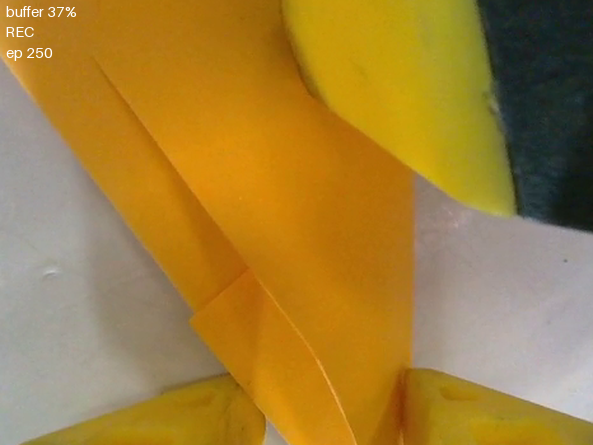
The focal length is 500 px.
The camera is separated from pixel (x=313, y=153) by 79 mm.
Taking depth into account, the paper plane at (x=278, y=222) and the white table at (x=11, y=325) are 44 mm apart.
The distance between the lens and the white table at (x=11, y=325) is 78 mm.
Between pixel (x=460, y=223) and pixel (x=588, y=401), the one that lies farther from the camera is pixel (x=588, y=401).
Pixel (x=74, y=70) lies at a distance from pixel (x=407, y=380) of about 73 mm.
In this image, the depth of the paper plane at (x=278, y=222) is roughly 80 mm.
